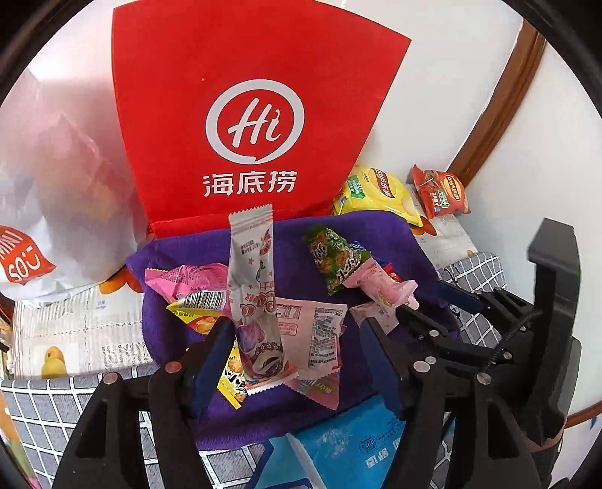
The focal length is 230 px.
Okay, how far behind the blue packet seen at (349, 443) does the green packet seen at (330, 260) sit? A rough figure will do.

about 12 cm

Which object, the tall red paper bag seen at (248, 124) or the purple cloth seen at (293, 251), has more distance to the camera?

the purple cloth

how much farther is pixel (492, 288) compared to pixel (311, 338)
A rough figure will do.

about 19 cm

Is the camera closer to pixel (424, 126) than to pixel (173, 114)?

nope

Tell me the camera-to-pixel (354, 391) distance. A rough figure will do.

about 18 cm

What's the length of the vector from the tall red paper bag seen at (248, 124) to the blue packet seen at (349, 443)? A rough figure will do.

about 27 cm

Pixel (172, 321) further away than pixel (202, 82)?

yep

